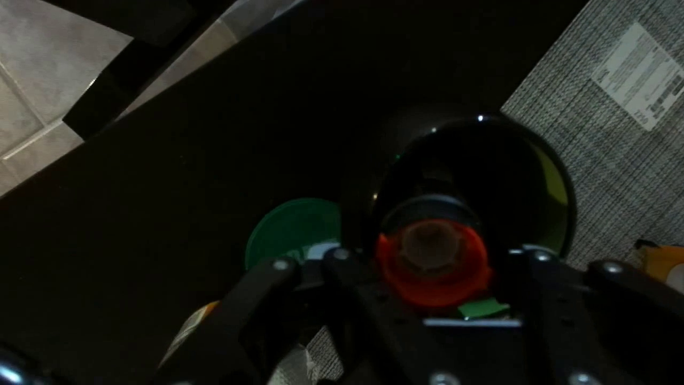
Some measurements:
Question: Given the spot at (246,110) and the spot at (203,343), return the one farther from the camera.
Answer: spot at (246,110)

Question: Tell me how far it is between the spot at (398,287) and the spot at (486,47). Measure in mm.
Answer: 195

Question: the spot at (398,287) or the spot at (158,351) nearer to camera
Answer: spot at (398,287)

Question: Estimate the real-world distance between the spot at (158,351) and the spot at (203,343). Measure in mm.
Answer: 243

Question: how far apart the spot at (91,229) and the spot at (635,124)
Measure in mm.
Answer: 390

